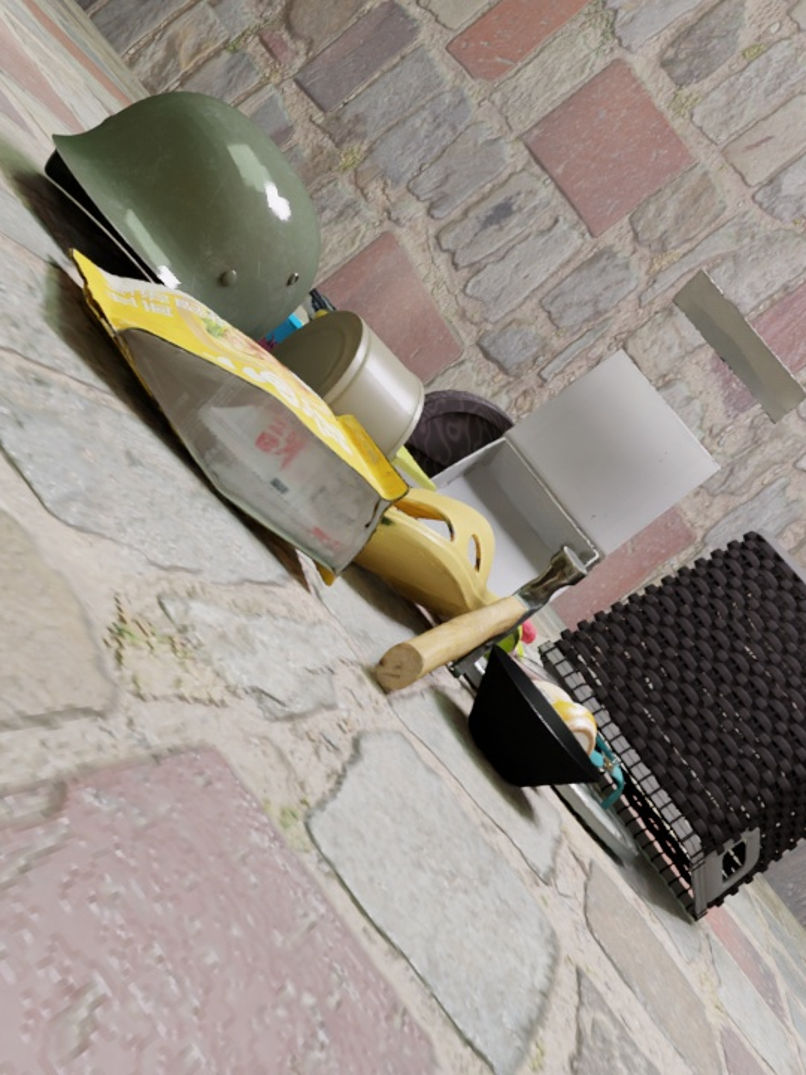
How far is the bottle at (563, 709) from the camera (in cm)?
109.5
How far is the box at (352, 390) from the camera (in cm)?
125.4
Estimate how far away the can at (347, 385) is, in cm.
102.8
